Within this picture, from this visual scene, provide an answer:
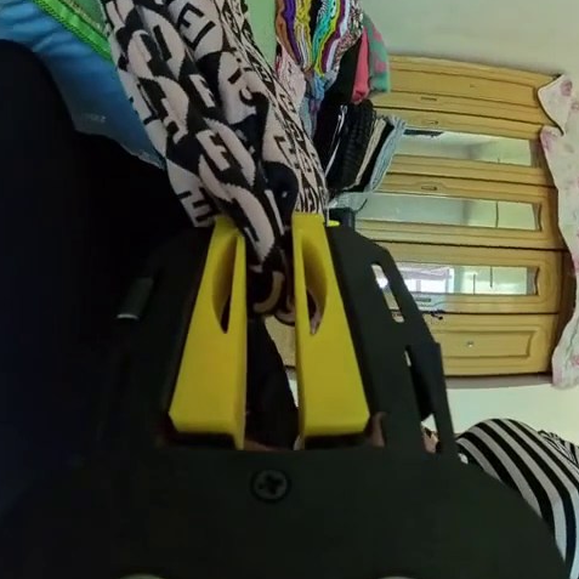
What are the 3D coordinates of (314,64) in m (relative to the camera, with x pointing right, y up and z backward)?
(0.131, 1.018, -1.345)

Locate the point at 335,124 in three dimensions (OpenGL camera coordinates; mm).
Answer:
(274, 926, -1782)

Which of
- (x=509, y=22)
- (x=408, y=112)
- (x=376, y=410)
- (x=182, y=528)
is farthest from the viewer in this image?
(x=408, y=112)

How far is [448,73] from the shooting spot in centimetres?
209.7

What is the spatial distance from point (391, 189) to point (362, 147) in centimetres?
60.2

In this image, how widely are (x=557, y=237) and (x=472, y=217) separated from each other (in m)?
0.789

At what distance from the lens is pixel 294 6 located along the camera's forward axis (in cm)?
100.9

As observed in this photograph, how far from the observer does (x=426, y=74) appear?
211.9 cm

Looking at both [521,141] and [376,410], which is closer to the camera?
[376,410]

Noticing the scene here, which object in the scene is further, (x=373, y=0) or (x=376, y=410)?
(x=373, y=0)

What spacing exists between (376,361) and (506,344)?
2.841m

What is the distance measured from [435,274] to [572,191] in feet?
4.410

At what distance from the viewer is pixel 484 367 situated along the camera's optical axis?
2.381 metres

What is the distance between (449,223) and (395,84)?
1106mm

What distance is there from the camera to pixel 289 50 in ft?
4.016

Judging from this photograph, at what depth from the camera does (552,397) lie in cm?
227.1

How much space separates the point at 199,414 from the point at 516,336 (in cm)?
290.7

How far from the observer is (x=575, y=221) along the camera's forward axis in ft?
6.817

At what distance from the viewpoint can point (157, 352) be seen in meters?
0.076

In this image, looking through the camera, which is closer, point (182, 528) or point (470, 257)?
point (182, 528)

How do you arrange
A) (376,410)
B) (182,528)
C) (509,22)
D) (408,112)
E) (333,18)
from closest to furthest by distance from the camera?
(182,528) → (376,410) → (333,18) → (509,22) → (408,112)

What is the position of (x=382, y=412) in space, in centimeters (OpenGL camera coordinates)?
(2.0, -2.6, -6.9)

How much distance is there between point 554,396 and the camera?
7.448 feet
